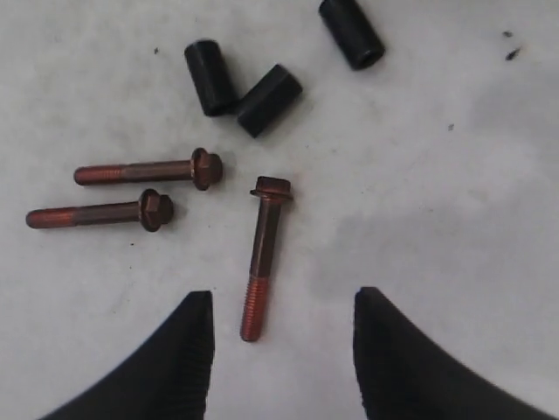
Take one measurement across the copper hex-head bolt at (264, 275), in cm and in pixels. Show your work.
Actual size ≈ 7.1 cm
Endpoints: (260, 335), (273, 177)
Size in pixels = √((273 - 260)² + (335 - 177)²) = 159 px
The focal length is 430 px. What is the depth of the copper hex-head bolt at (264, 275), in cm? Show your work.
Depth = focal length × actual size / size in pixels = 430 × 7.1 / 159 = 19.2 cm
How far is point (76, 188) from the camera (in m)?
0.21
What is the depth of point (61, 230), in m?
0.21
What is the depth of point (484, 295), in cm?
18.3
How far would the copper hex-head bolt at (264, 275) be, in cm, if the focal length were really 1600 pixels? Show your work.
Depth = focal length × actual size / size in pixels = 1600 × 7.1 / 159 = 71.4 cm
